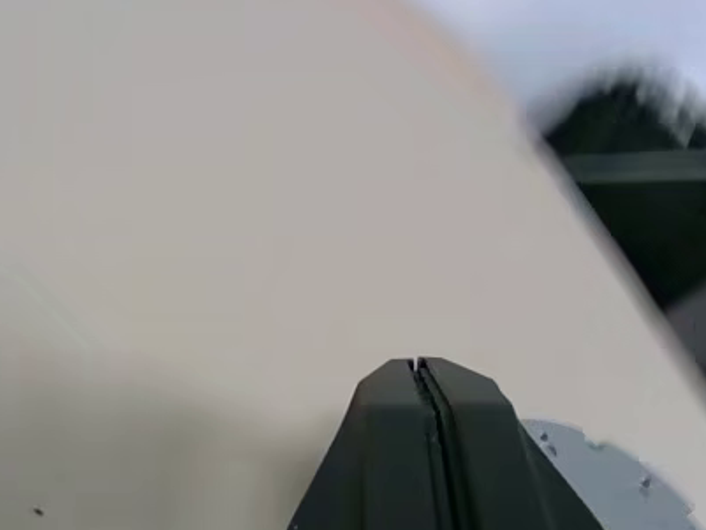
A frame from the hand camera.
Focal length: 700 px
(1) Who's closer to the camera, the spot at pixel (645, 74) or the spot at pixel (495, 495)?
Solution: The spot at pixel (495, 495).
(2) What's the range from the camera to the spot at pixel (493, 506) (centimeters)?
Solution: 6.2 centimeters.
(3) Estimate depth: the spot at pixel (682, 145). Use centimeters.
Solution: 85.0 centimeters.
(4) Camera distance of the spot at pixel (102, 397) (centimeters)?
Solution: 17.5 centimeters.
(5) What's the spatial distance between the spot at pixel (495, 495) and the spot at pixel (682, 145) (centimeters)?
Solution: 89.3 centimeters.
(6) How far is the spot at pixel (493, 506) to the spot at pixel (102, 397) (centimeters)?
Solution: 13.8 centimeters.
